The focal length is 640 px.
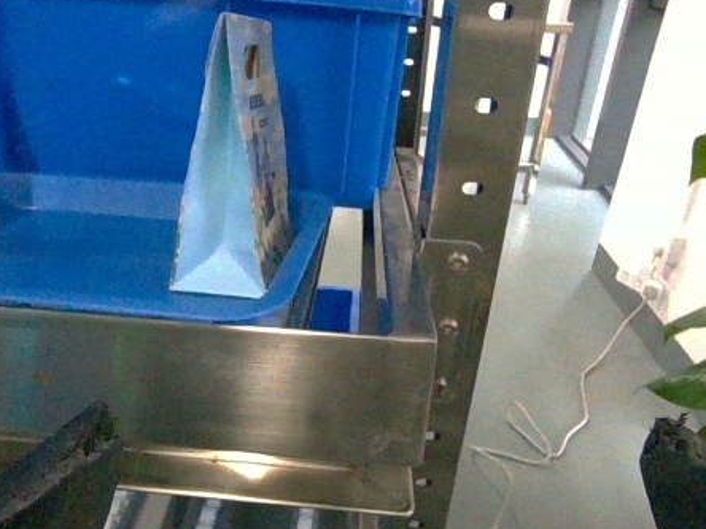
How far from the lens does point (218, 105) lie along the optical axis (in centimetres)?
33.2

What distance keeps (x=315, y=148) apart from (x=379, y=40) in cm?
9.6

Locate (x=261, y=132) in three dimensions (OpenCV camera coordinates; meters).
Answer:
(-0.056, -0.081, 0.392)

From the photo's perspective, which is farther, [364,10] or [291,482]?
[364,10]

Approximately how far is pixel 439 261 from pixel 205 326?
0.178 metres

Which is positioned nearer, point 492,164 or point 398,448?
point 398,448

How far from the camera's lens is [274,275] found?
1.290 feet

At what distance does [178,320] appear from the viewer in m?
0.284

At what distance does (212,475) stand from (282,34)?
33.0 cm

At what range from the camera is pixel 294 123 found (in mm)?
508

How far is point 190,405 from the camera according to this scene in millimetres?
296

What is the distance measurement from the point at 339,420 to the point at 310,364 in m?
0.033

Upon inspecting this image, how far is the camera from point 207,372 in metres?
0.289

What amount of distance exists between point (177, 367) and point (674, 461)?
23.5 centimetres

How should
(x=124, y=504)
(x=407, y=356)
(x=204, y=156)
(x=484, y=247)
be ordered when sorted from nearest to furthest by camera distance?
(x=407, y=356)
(x=204, y=156)
(x=484, y=247)
(x=124, y=504)

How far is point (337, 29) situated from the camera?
1.583ft

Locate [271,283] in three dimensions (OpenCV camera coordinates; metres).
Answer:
(-0.046, 0.011, 0.359)

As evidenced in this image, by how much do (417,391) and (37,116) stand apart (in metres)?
0.400

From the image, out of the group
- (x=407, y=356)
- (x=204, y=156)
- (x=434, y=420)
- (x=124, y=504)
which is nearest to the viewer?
(x=407, y=356)

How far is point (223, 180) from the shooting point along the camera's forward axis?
34.5 cm

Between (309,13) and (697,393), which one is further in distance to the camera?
(697,393)

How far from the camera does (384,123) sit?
0.512 m

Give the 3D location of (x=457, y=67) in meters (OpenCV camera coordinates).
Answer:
(0.057, -0.108, 0.354)
